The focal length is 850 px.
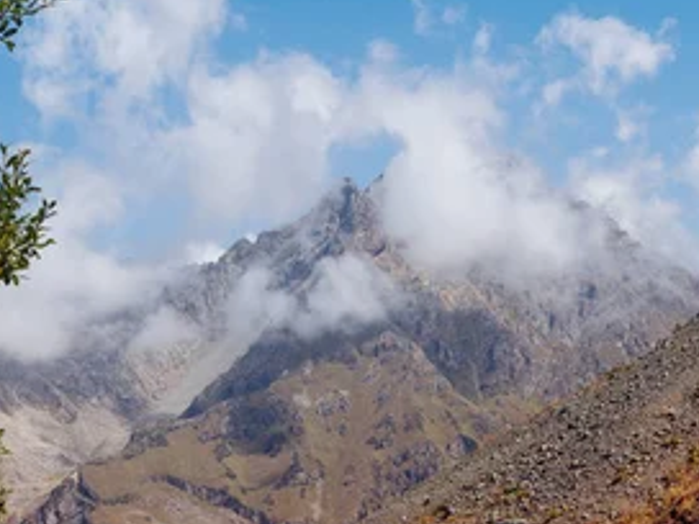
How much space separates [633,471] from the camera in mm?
45992

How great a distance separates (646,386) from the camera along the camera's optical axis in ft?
190

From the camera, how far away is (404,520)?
188 ft

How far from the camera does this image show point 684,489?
38.5 meters

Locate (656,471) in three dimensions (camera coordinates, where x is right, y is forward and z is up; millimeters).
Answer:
(15962, 44707, -11015)

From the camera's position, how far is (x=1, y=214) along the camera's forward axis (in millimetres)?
10539

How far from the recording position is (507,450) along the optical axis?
62.4 meters

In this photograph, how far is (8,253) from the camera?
10.4 meters

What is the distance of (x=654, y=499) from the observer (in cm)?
4055

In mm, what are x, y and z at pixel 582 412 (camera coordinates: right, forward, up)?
(16106, 59568, -10576)

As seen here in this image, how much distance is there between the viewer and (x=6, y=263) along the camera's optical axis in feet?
34.3

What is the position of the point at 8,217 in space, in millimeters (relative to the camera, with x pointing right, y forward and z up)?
(-4331, 10551, 561)
